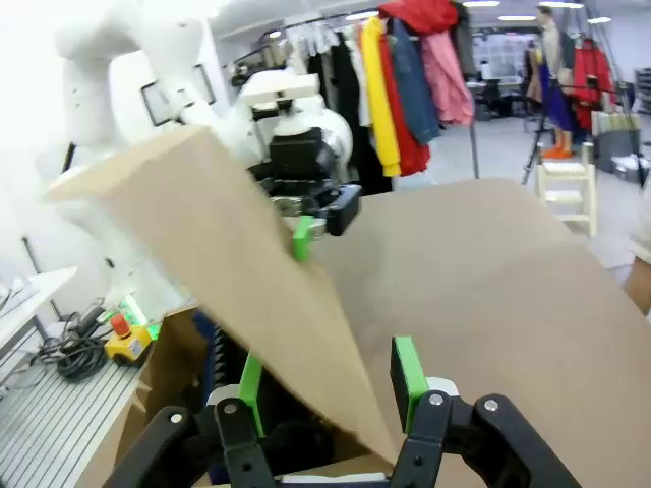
Q1. What's the additional depth of the spot at pixel 70,401 compared with the spot at pixel 294,170?
A1. 209 mm

Q2. quick check: the spot at pixel 120,400 or the spot at pixel 24,165 closer to cam?
A2. the spot at pixel 120,400

Q3. The spot at pixel 498,55 nearer to the lens than the spot at pixel 121,307? Reply YES or NO.
A3. NO

Q4. Let me know the depth of the spot at pixel 380,241.
A4. 601 mm

